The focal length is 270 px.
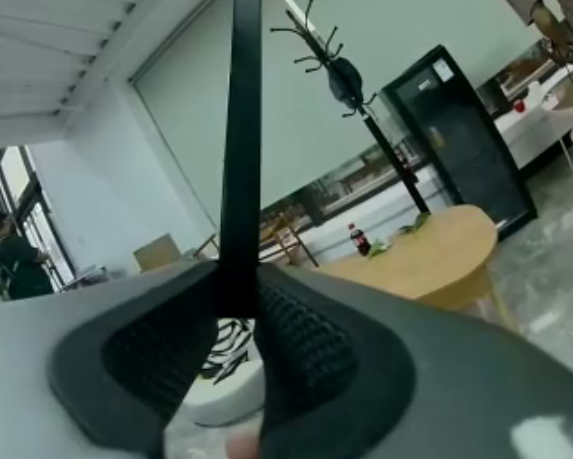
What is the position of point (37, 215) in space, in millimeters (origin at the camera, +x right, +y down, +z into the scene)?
(-4444, 108, 3860)

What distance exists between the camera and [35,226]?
3988mm

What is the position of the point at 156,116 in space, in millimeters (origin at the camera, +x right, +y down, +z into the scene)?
(-1252, -1030, 2261)

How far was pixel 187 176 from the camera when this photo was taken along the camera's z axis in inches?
95.55

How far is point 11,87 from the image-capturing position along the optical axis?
1.485 meters

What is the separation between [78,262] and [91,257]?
40.6 cm

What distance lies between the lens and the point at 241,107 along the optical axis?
0.359 feet

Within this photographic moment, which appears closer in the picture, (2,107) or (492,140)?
(492,140)

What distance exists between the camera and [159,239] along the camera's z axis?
8.465 ft

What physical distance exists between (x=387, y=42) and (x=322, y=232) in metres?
1.466

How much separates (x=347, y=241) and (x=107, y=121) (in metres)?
2.492

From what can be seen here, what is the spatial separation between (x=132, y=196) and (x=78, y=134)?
3.476ft

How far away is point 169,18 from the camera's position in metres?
1.697

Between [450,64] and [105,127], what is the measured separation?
2.933 metres

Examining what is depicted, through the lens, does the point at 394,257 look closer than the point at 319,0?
Yes

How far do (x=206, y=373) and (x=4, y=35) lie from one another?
2.697 m

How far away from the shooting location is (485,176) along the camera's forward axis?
1275 mm

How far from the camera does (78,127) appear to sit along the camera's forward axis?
7.803 feet

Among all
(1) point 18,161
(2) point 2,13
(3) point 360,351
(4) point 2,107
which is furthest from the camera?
(1) point 18,161

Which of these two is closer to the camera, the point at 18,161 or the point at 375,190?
the point at 375,190

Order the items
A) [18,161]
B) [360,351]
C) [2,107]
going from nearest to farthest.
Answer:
[360,351], [2,107], [18,161]

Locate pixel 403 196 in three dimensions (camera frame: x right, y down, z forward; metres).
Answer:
(0.784, -0.189, 1.804)

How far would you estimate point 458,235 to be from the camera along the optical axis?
3.155 feet
